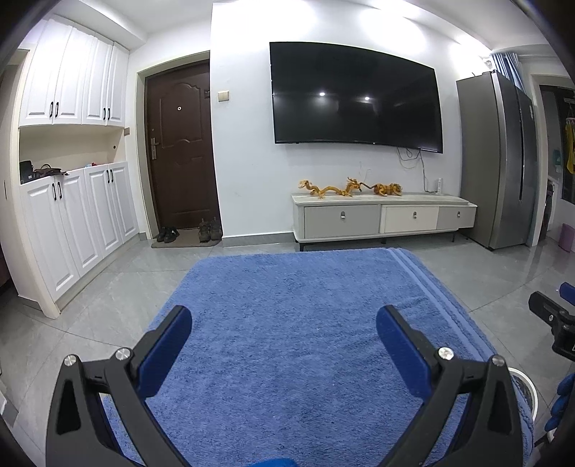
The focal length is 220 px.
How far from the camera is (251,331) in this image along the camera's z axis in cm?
33.2

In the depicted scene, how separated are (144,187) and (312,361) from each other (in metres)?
2.51

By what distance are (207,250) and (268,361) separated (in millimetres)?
1708

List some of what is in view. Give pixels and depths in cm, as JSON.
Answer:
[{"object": "blue towel", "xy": [288, 323], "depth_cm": 34.7}]

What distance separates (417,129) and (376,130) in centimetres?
43.6

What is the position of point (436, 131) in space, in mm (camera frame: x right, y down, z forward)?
(1406, -1022, 1493)

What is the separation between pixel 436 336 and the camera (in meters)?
0.27

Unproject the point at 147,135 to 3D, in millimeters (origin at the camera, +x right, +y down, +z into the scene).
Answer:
(-1578, -1225, 1954)

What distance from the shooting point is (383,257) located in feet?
1.74

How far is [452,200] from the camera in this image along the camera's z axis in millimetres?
1611

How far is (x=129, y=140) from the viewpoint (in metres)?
1.76

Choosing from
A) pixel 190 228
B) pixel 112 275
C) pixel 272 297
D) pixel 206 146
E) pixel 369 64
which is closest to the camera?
pixel 272 297

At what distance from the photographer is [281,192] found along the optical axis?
5.645ft

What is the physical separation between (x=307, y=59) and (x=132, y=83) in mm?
1896

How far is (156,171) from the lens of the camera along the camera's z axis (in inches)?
83.88

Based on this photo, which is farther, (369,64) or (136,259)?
(136,259)

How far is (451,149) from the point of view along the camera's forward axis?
1.64m
